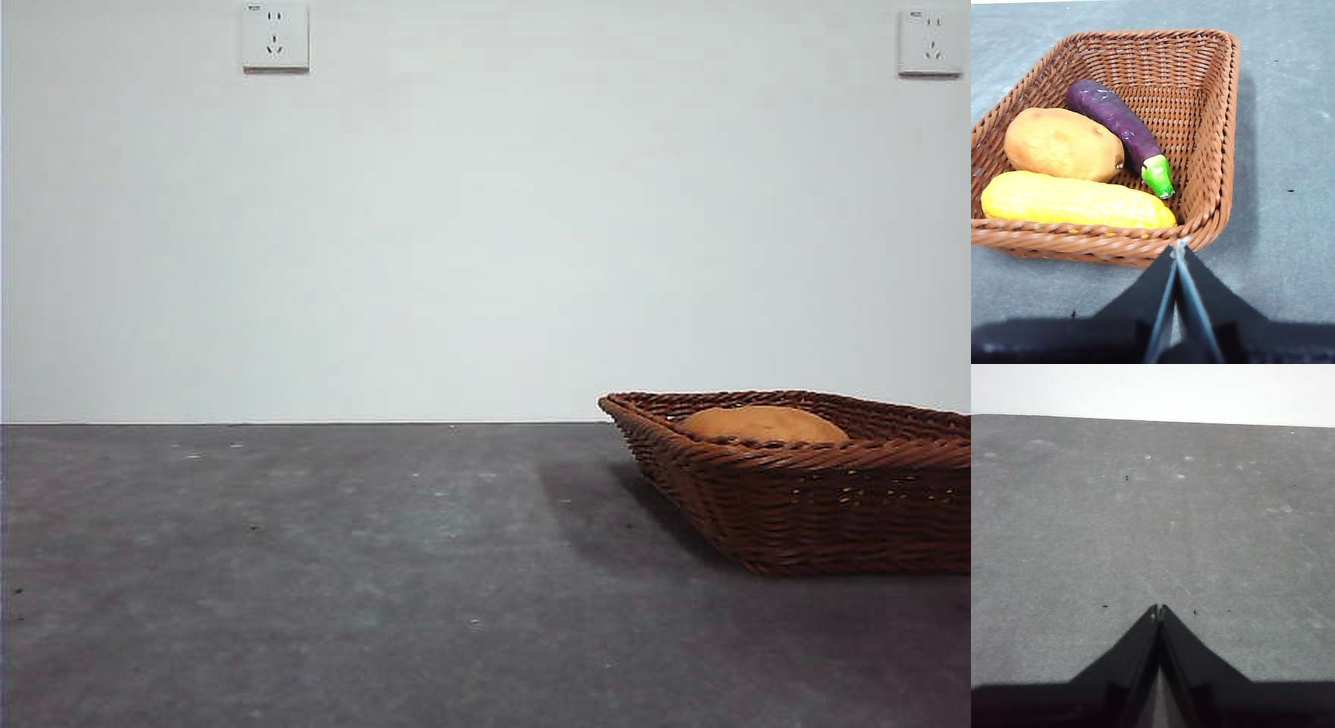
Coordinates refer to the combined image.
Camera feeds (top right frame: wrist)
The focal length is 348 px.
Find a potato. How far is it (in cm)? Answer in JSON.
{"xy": [1061, 145], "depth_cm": 23.8}
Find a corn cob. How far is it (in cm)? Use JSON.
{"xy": [1076, 202], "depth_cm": 21.7}
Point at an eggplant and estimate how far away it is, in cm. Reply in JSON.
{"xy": [1118, 123], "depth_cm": 27.9}
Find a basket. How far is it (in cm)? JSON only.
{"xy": [1226, 154], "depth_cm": 22.4}
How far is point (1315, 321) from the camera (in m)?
0.208
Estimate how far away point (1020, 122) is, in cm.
25.3
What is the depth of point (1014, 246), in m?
0.184
